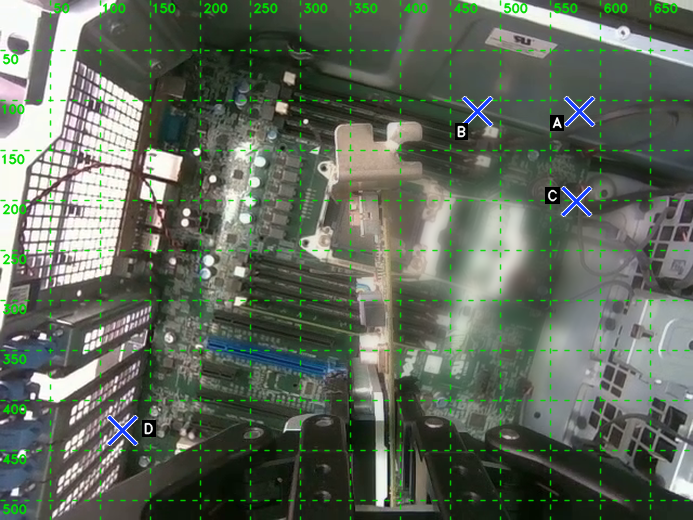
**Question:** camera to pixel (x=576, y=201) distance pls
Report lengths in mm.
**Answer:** 316

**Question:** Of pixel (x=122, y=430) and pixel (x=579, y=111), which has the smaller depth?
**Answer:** pixel (x=579, y=111)

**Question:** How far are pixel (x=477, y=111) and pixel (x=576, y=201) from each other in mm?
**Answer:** 101

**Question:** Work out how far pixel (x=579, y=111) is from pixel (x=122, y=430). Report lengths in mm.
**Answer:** 371

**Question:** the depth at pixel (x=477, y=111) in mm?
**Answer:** 300

